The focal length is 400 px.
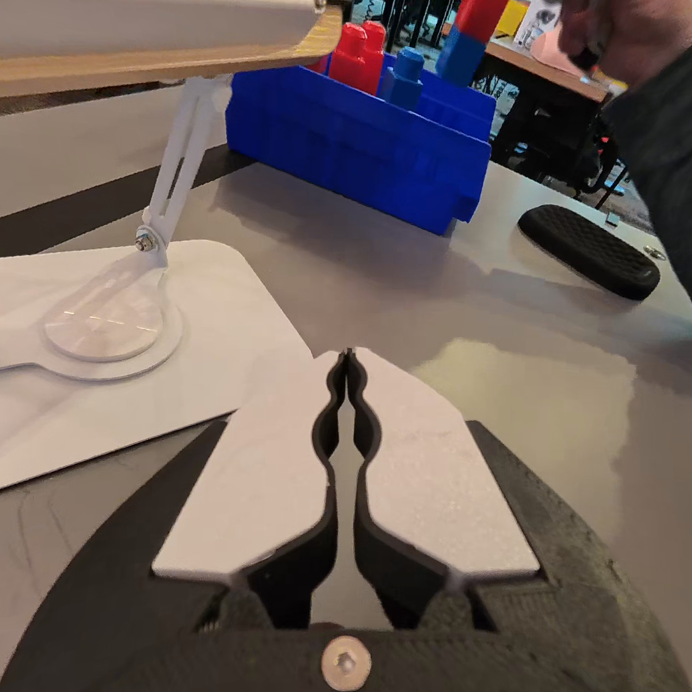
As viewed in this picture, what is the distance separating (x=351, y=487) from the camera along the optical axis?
0.219m

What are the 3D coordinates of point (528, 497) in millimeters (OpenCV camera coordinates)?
(35, 29, 72)

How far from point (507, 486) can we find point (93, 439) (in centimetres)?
20.4

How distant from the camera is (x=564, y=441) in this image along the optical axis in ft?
0.947

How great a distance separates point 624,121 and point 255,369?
449 mm

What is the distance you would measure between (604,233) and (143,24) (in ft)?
1.985

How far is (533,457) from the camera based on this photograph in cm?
26.9

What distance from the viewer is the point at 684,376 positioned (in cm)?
39.6

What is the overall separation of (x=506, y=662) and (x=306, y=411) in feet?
0.208

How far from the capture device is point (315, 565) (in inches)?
2.65

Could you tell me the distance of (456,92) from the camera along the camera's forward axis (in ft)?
1.814

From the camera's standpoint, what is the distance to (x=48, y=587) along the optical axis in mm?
153

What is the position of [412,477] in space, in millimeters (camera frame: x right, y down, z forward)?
(13, 27, 77)

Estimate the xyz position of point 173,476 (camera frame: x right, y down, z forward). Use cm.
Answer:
(-3.5, 2.7, 7.8)

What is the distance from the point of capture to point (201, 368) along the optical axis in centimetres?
24.7

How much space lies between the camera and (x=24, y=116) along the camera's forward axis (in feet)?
1.361
